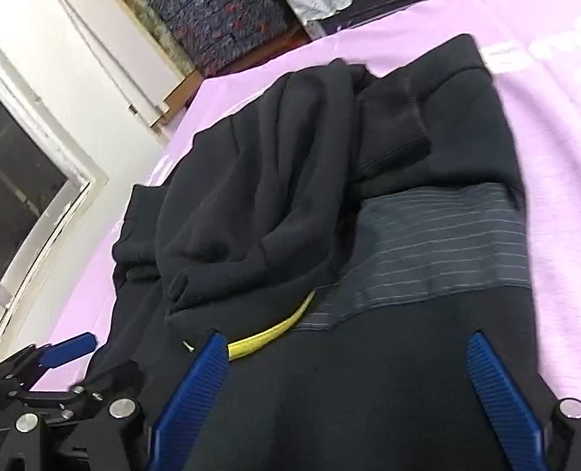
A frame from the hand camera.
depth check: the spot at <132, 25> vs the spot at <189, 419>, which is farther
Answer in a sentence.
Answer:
In terms of distance to the camera, between the spot at <132, 25> and the spot at <189, 419> the larger belongs to the spot at <132, 25>.
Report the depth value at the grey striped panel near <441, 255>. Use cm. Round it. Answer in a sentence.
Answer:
Along the camera's viewing axis, the grey striped panel near <441, 255> is 15 cm out.
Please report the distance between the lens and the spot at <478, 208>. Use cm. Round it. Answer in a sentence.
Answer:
The distance from the camera to the spot at <478, 208> is 15 cm.
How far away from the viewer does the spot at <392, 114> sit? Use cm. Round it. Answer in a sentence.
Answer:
Measured from the camera, the spot at <392, 114> is 21 cm away.
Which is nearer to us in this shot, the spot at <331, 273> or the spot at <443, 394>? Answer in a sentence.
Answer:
Between the spot at <331, 273> and the spot at <443, 394>, the lens is nearest to the spot at <443, 394>.
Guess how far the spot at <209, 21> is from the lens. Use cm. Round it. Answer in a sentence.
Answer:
The spot at <209, 21> lies at roughly 129 cm from the camera.
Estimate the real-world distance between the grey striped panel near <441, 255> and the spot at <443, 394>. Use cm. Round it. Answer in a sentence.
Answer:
The Euclidean distance from the grey striped panel near <441, 255> to the spot at <443, 394> measures 6 cm.
